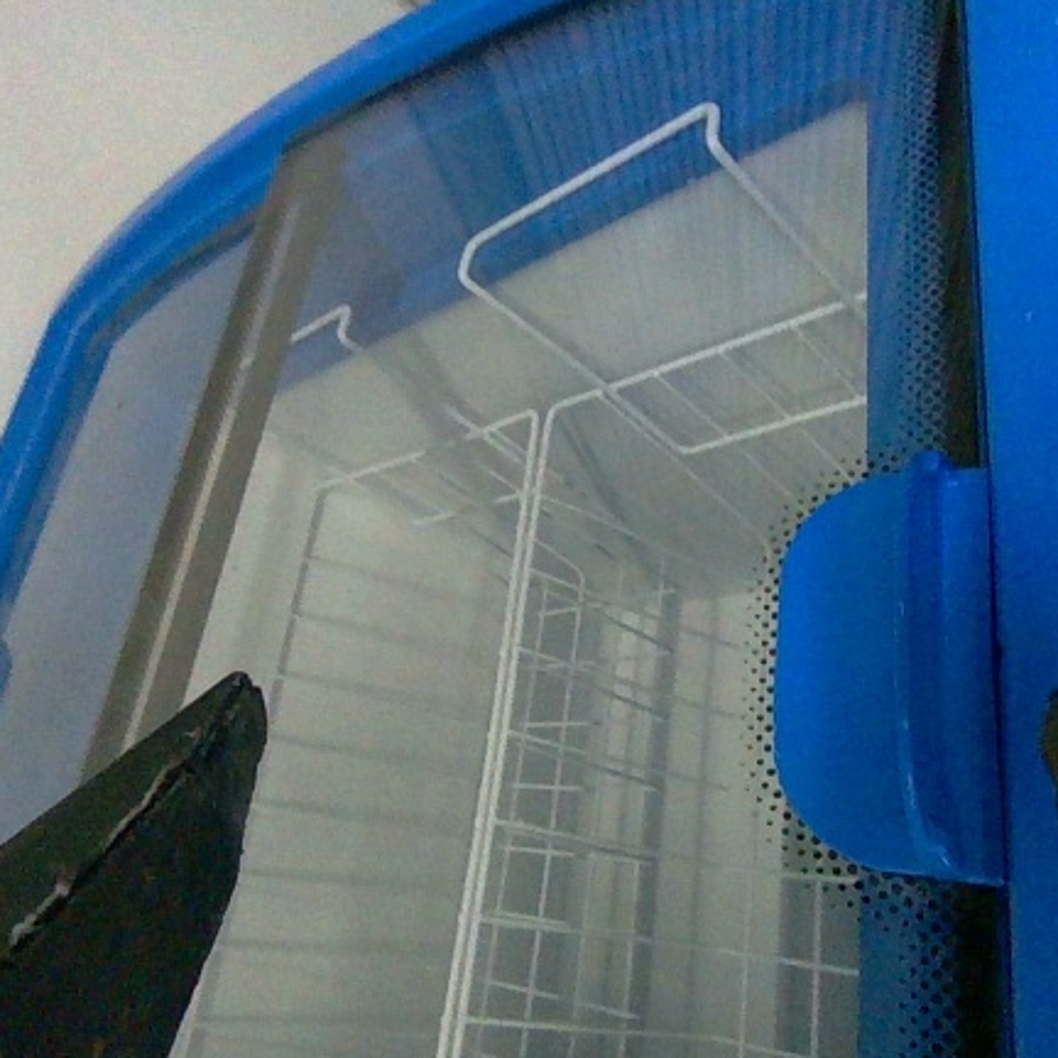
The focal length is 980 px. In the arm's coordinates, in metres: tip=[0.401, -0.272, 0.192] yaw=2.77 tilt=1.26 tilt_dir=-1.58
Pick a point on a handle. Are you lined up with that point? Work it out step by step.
Handle: at (885, 669)
Going straight down, the gripper lands at: (1034, 862)
Offset right in the image ~ -0.014 m
Offset up in the image ~ 0.034 m
Image right, in the arm's axes = (cos(yaw), sin(yaw)) = (cos(2.77), sin(2.77)) = (-0.932, 0.363)
Image up, in the arm's axes = (-sin(yaw), cos(yaw)) = (-0.363, -0.932)
Move = offset right * image right + offset up * image up = -0.014 * (-0.932, 0.363) + 0.034 * (-0.363, -0.932) = (0.001, -0.037) m
New position = tip + move = (0.401, -0.272) + (0.001, -0.037) = (0.402, -0.309) m
Length of the move = sqrt(0.001**2 + (-0.037)**2) = 0.037 m
Lined up (within 0.02 m)? 0.037 >= 0.02, so no
